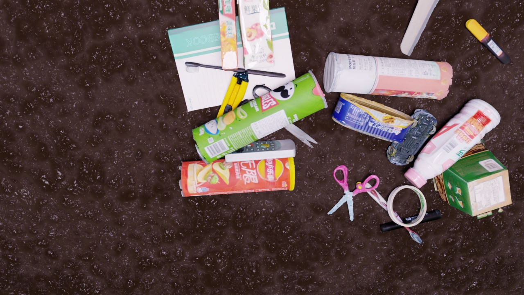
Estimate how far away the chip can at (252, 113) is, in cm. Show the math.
Edges: (196, 149), (320, 87)
Physical size across the line of sight ≈ 24.3 cm
Size in pixels = √((320 - 196)² + (149 - 87)²) = 139 px
Focal length ≈ 380 px
Depth = focal length · physical size / size in pixels = 380 · 24.3 / 139 = 66.4 cm
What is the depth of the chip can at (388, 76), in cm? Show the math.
Edges: (324, 71), (452, 80)
Physical size across the line of sight ≈ 23.1 cm
Size in pixels = √((452 - 324)² + (80 - 71)²) = 128 px
Depth = focal length · physical size / size in pixels = 380 · 23.1 / 128 = 68.6 cm
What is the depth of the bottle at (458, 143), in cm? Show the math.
Edges: (412, 183), (491, 105)
Physical size across the line of sight ≈ 21.5 cm
Size in pixels = √((491 - 412)² + (183 - 105)²) = 111 px
Depth = focal length · physical size / size in pixels = 380 · 21.5 / 111 = 73.6 cm
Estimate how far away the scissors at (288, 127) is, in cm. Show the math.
Edges: (244, 100), (317, 143)
Physical size across the line of sight ≈ 16.3 cm
Size in pixels = √((317 - 244)² + (143 - 100)²) = 85 px
Depth = focal length · physical size / size in pixels = 380 · 16.3 / 85 = 72.9 cm
